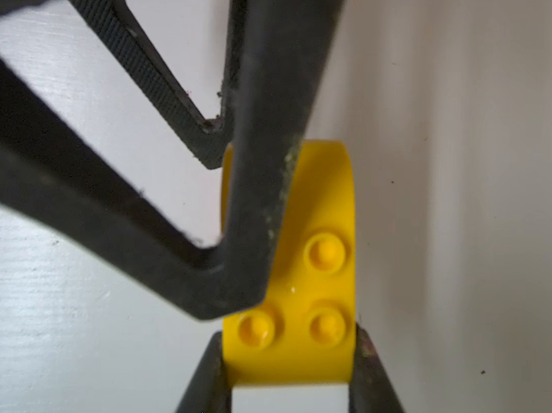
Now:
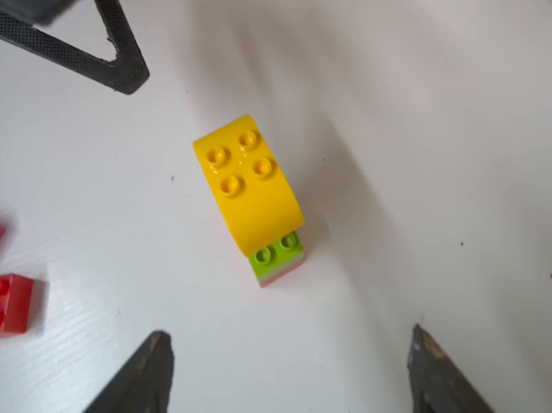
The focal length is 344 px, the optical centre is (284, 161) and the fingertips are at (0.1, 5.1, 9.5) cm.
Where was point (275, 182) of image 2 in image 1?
[333, 349]
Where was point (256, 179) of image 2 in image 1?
[306, 337]
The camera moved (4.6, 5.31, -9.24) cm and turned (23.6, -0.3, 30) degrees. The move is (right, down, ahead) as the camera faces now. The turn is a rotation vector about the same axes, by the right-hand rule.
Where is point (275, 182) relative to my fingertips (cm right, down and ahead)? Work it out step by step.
Same point in image 1: (333, 349)
Lens distortion: small
Without the rotation = (333, 349) rotated by (-23.6, 0.3, -30) degrees = (521, 514)
Parallax in y = 514 - 182 = 332 px
Pixels from centre = 514 - 161 = 353 px
Depth = (focal length * move down - pixels from centre * move ahead) / parallax = (344 * 5.31 - 353 * (-9.24)) / 332 = (1826.64 - (-3261.72)) / 332 = 5088.36 / 332 = 15.3 cm
Right of the camera = (x - centre x) * depth / focal length = (275 - 284) * 15.3 / 344 = -0.4 cm
Down from the camera = (y - centre y) * depth / focal length = (182 - 161) * 15.3 / 344 = 0.9 cm
From the fingertips = (right, down, depth) - fingertips = (-0.4, 0.9, 15.3) - (0.1, 5.1, 9.5) = (-0.5, -4.2, 5.8) cm
Between the fingers? no
